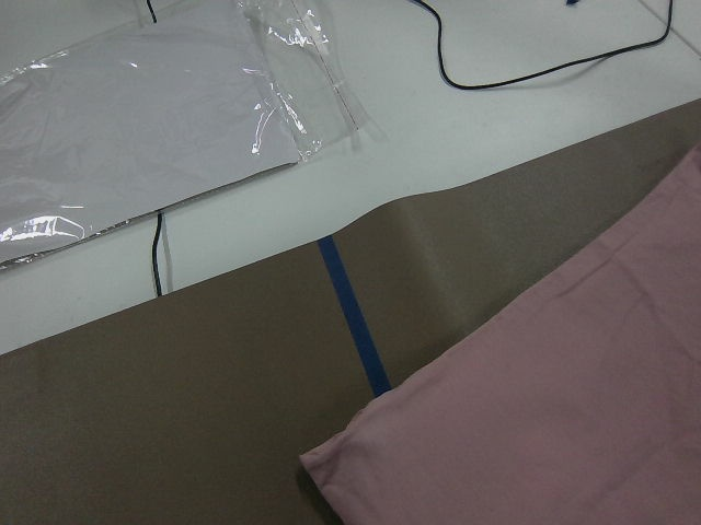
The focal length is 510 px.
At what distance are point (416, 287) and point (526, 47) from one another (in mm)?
367

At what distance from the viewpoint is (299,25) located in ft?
1.98

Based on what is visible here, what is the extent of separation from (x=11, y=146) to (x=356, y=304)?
0.48 meters

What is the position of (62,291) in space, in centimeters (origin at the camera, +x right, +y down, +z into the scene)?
(-26.3, 2.4, 46.4)

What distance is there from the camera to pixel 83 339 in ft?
1.04

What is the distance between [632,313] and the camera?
0.906 ft

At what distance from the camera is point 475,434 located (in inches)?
10.16

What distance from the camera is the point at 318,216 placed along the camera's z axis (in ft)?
1.53

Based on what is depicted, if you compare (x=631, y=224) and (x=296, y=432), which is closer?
(x=296, y=432)

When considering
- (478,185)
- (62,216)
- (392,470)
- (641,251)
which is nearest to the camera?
(392,470)

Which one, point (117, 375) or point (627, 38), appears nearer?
point (117, 375)

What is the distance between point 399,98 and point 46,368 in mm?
395

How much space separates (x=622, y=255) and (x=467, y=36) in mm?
361

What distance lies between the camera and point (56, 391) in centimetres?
30.3

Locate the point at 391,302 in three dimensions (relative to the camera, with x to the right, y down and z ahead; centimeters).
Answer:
(2.4, 2.2, 29.9)

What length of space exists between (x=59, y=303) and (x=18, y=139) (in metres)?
0.23

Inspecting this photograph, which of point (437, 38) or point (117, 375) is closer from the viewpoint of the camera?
point (117, 375)

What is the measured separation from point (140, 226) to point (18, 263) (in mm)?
122

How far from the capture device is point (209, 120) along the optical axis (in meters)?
0.54

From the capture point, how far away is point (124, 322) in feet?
1.05

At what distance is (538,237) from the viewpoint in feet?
1.01

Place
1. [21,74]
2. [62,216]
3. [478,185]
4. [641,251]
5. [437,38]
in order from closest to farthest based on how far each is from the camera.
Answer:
[641,251]
[478,185]
[62,216]
[437,38]
[21,74]

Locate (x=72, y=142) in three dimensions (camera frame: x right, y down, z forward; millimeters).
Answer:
(-301, -133, 551)
